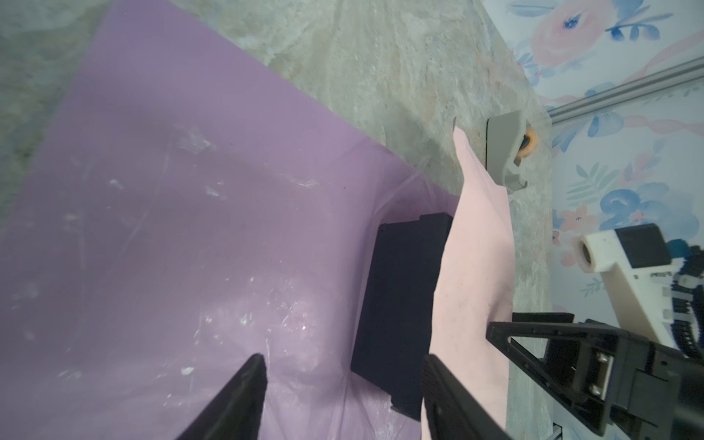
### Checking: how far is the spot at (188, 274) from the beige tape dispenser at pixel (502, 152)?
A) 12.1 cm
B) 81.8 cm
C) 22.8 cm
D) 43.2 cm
D)

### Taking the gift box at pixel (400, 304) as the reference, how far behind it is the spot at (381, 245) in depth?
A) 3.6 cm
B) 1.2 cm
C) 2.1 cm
A)

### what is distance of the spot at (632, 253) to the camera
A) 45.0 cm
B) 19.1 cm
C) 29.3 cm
B)

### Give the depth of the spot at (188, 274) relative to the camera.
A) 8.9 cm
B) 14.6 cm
B)

